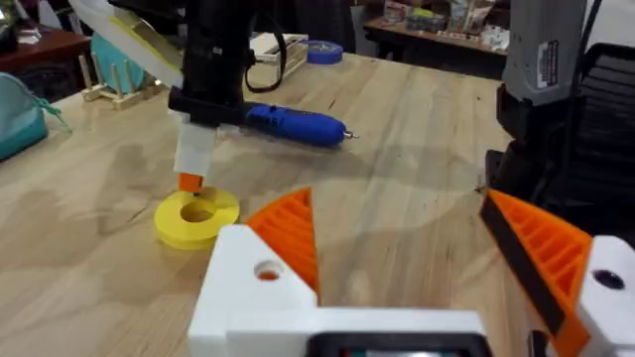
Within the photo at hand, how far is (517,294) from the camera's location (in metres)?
0.357

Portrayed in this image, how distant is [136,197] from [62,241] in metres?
0.088

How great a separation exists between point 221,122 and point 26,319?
228 millimetres

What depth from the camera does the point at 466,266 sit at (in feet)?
1.252

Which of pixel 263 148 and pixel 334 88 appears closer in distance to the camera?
pixel 263 148

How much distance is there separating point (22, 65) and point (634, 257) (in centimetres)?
139.8

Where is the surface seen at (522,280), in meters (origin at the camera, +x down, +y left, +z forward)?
(0.051, -0.108, 0.188)

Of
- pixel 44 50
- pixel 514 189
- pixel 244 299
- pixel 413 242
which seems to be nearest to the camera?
pixel 244 299

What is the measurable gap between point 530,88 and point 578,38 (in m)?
0.060

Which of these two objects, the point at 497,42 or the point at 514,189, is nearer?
the point at 514,189

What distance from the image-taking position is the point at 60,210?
15.80 inches

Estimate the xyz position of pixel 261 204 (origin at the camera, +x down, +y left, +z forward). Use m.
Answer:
(0.027, 0.064, 0.437)

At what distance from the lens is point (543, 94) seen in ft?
1.240

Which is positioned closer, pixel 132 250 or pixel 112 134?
pixel 132 250

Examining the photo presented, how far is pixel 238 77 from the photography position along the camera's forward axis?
0.322m

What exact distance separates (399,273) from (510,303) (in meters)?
0.107

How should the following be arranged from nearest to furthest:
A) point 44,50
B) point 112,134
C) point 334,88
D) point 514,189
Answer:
point 514,189
point 112,134
point 334,88
point 44,50

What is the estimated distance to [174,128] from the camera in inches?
22.51

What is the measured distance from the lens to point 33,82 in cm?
253.8

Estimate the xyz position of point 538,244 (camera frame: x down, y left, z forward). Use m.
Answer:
(0.033, -0.117, 0.190)

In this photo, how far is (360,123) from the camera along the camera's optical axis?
63.5 centimetres

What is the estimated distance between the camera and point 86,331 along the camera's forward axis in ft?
0.957

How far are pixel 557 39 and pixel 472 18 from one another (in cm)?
189.8
